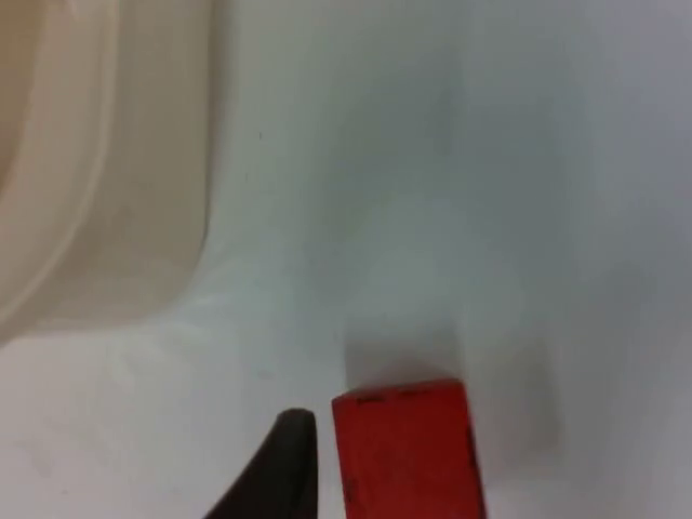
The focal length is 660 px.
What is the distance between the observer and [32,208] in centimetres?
17.2

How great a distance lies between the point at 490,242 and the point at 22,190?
190 mm

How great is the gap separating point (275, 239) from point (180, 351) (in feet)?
0.220

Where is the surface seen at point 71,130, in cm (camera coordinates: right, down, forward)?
(-7.4, -4.0, 17.9)

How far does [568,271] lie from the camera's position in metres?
0.284

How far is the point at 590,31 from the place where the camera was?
0.303 meters

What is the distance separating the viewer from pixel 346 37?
0.319 metres

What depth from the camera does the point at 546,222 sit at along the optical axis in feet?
0.949

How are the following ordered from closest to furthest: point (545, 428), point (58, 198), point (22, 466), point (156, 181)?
point (58, 198) < point (156, 181) < point (545, 428) < point (22, 466)

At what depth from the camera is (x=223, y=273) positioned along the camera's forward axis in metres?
0.305

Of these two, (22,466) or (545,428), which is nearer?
(545,428)

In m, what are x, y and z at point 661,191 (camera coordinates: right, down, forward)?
(0.135, -0.037, 0.285)

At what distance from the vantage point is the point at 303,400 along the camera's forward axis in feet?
0.949

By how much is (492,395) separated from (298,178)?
0.131 meters

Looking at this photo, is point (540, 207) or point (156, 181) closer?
point (156, 181)

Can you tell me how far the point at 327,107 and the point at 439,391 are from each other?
0.150 metres

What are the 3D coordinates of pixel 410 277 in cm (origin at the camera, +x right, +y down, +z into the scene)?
(2.9, 0.0, 29.3)

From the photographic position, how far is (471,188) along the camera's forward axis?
29.6 centimetres

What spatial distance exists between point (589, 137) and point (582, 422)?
0.124m

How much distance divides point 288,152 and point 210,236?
0.176 feet

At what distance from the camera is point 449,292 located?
0.949 feet

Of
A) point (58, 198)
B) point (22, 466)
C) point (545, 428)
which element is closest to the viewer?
point (58, 198)

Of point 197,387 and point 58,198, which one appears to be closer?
point 58,198
